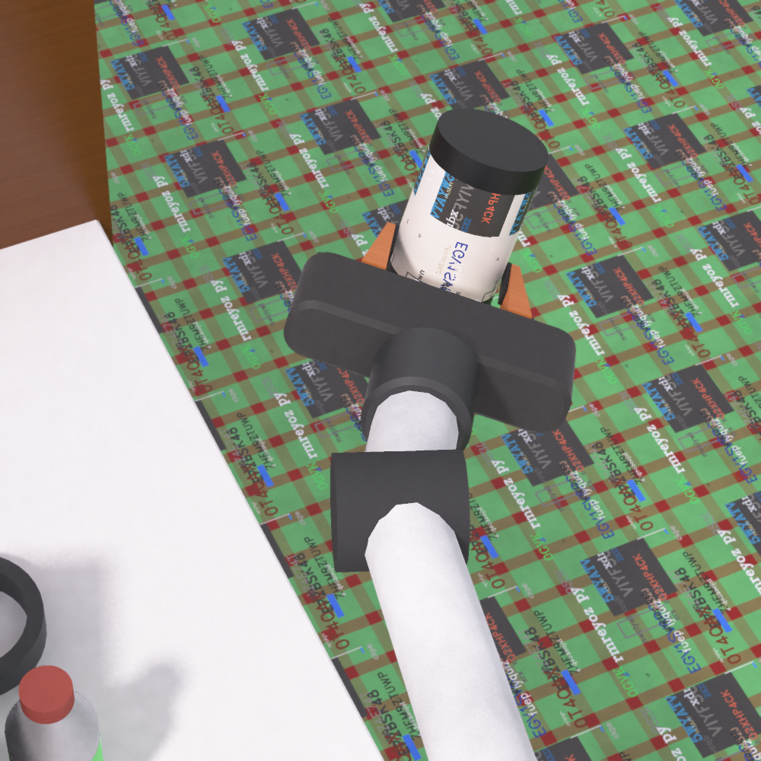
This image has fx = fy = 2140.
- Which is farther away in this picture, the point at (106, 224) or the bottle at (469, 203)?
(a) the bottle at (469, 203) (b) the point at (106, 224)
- (b) the point at (106, 224)
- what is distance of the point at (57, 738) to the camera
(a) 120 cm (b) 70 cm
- (a) 120 cm
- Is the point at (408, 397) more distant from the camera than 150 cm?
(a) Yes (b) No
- (b) No
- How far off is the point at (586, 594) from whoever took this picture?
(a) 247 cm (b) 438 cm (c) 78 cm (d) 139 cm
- (a) 247 cm
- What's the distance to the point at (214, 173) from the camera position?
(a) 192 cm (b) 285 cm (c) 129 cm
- (b) 285 cm
